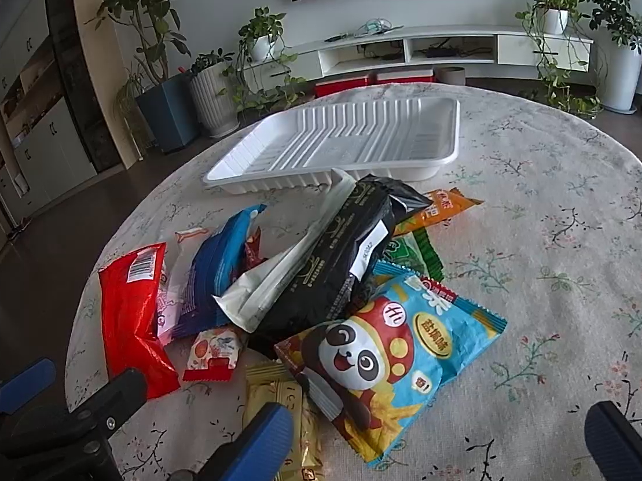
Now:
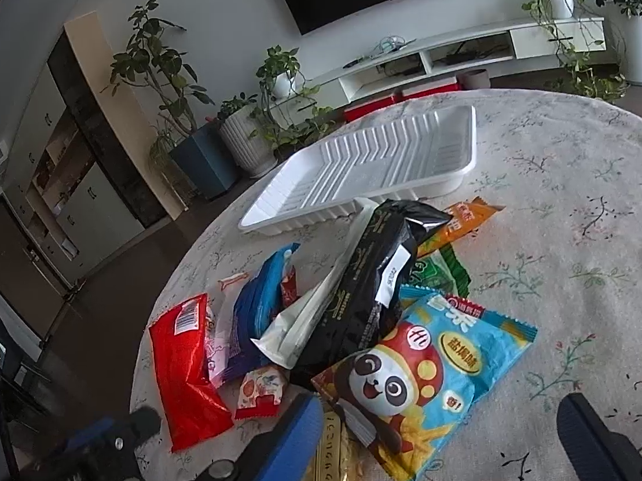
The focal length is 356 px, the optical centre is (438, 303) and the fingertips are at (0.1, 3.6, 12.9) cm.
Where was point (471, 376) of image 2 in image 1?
[440, 359]
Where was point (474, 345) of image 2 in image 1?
[446, 329]
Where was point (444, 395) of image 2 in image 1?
[413, 374]
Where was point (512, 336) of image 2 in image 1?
[483, 325]
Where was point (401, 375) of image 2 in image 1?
[374, 350]
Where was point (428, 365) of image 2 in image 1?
[400, 343]
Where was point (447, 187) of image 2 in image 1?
[423, 173]
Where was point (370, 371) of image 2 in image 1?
[343, 342]
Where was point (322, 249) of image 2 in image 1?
[287, 215]
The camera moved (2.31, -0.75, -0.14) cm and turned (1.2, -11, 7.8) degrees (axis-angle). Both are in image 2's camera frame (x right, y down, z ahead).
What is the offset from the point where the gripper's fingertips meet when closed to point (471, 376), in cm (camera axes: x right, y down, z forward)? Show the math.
In image 1: (440, 359)
Lens distortion: small
Corrected for the turn = (440, 359) rotated by (-1.2, 11, -7.8) degrees = (518, 362)
Parallax in x = 518 − 471 = 47 px
Pixels from centre = 518 − 438 = 80 px
Depth = (focal length × move right − pixels from centre × move ahead) ÷ parallax = (356 × 2.31 − 80 × (-0.14)) ÷ 47 = (822.36 − (-11.2)) ÷ 47 = 833.56 ÷ 47 = 17.7 cm
Right of the camera = (x − centre x) × depth ÷ focal length = (471 − 438) × 17.7 ÷ 356 = 1.6 cm
Down from the camera = (y − centre y) × depth ÷ focal length = (376 − 303) × 17.7 ÷ 356 = 3.6 cm
Offset = (right, down, depth) − fingertips = (1.6, 3.6, 17.7) − (0.1, 3.6, 12.9) = (1.5, 0.0, 4.8) cm
Between the fingers? no
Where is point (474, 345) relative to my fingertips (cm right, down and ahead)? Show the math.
In image 1: (446, 329)
Lens distortion: small
Corrected for the turn = (446, 329) rotated by (-1.2, 11, -7.8) degrees = (520, 331)
Parallax in x = 520 − 474 = 46 px
Pixels from centre = 520 − 438 = 82 px
Depth = (focal length × move right − pixels from centre × move ahead) ÷ parallax = (356 × 2.31 − 82 × (-0.14)) ÷ 46 = (822.36 − (-11.48)) ÷ 46 = 833.84 ÷ 46 = 18.1 cm
Right of the camera = (x − centre x) × depth ÷ focal length = (474 − 438) × 18.1 ÷ 356 = 1.8 cm
Down from the camera = (y − centre y) × depth ÷ focal length = (345 − 303) × 18.1 ÷ 356 = 2.1 cm
Offset = (right, down, depth) − fingertips = (1.8, 2.1, 18.1) − (0.1, 3.6, 12.9) = (1.7, -1.5, 5.2) cm
Between the fingers? no
